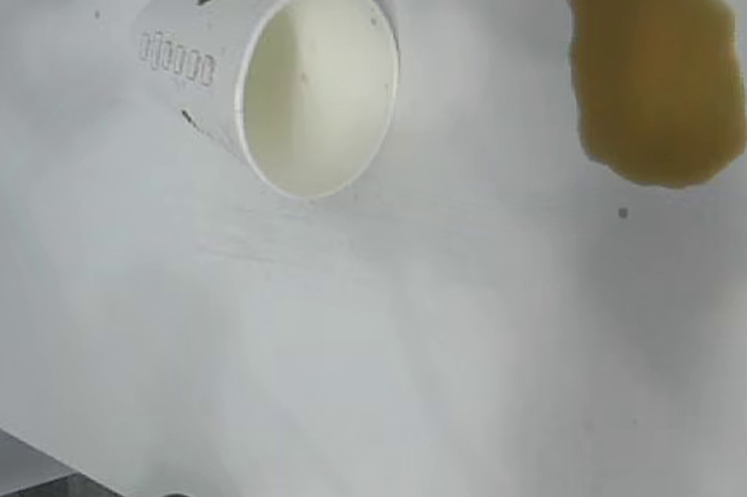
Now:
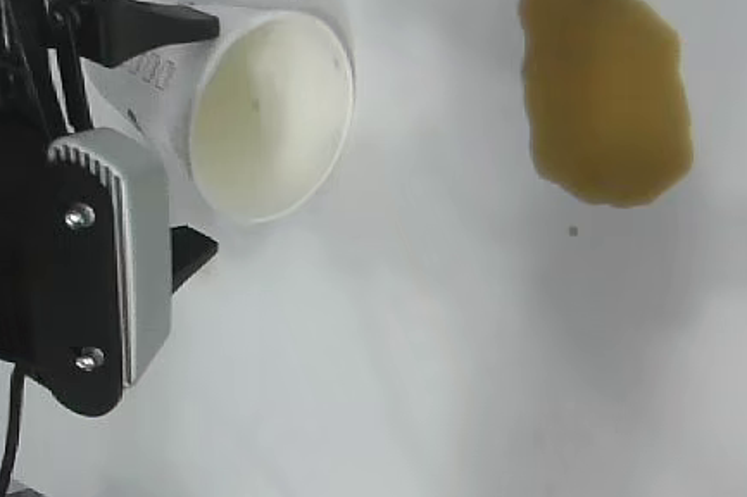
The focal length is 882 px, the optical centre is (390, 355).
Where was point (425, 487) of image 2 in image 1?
[470, 472]
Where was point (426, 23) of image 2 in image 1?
[472, 4]
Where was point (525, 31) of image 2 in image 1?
[573, 11]
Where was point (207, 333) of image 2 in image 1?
[252, 319]
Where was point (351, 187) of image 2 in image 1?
[395, 171]
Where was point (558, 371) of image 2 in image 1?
[605, 356]
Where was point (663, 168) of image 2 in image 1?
[716, 148]
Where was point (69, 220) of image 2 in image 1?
moved
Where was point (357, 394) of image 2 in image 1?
[402, 379]
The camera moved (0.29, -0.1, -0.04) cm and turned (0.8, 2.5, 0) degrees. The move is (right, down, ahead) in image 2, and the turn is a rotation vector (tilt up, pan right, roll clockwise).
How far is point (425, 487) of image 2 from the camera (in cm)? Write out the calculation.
Same point in image 1: (470, 472)
Lens distortion: small
Corrected for the turn = (470, 472) rotated by (-0.8, -2.5, 0) degrees = (431, 484)
Disparity in x = 431 - 425 = 6 px, too small to triangulate
Depth by eye: about 39.3 cm
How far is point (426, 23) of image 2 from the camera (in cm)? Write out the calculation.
Same point in image 1: (472, 4)
Lens distortion: small
Corrected for the turn = (472, 4) rotated by (-0.8, -2.5, 0) degrees = (433, 19)
Disparity in x = 433 - 426 = 7 px, too small to triangulate
Depth by eye: about 36.6 cm
